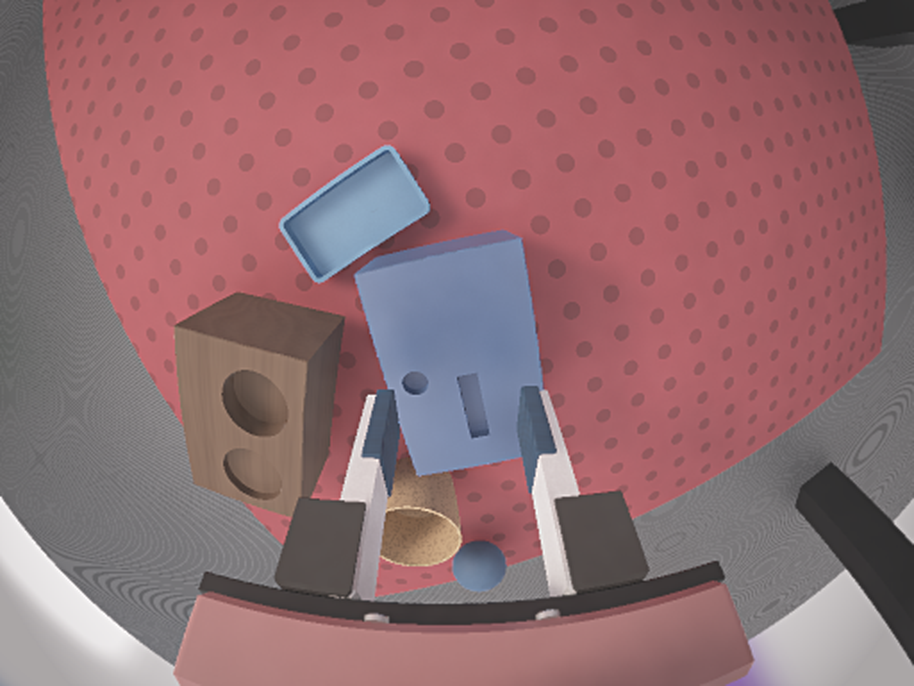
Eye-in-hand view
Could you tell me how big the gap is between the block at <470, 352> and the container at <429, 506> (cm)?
2.1
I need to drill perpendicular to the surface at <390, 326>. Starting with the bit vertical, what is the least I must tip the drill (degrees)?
0
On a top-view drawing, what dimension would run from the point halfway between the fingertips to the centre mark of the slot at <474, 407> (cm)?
1.7
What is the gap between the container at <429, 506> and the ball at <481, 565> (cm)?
3.4
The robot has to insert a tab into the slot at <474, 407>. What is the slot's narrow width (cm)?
0.9
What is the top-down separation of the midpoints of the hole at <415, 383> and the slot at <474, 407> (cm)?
2.7
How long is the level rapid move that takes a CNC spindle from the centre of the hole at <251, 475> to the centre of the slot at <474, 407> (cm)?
11.4
